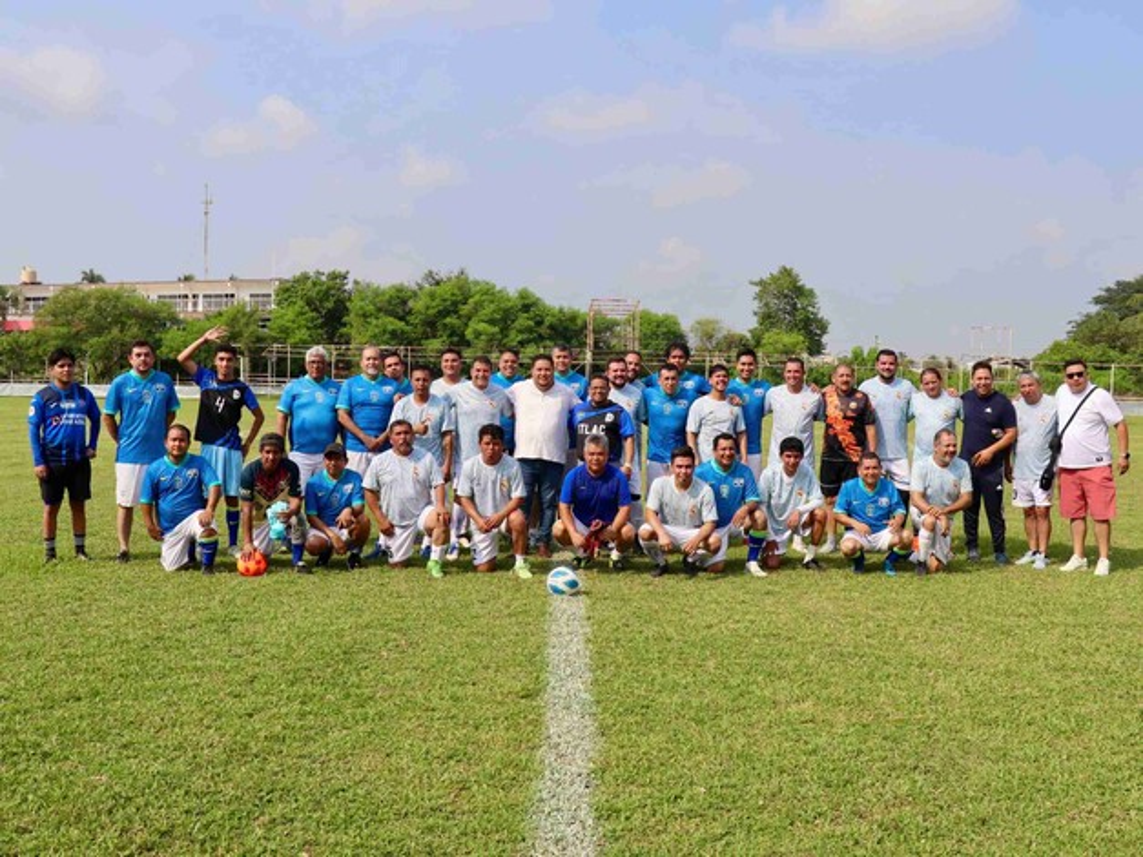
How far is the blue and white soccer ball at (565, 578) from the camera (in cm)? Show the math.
Endpoints: (545, 582), (581, 582)
Actual span: about 23.7 cm
Span in pixels = 581 - 545 = 36 px
Focal length: about 940 px
Depth = focal length * actual span / span in pixels = 940 * 23.7 / 36 = 618.8 cm
